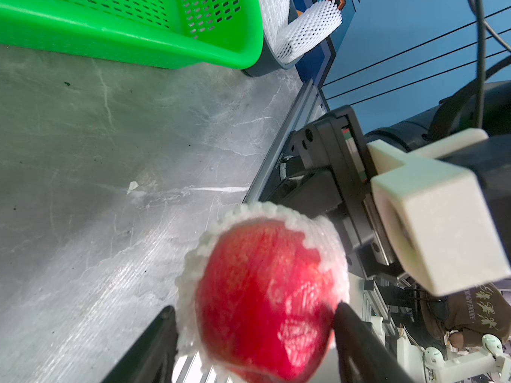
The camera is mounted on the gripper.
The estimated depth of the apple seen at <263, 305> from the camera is 3.5 in.
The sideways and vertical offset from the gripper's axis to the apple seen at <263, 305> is 0.1 in right and 0.3 in up.
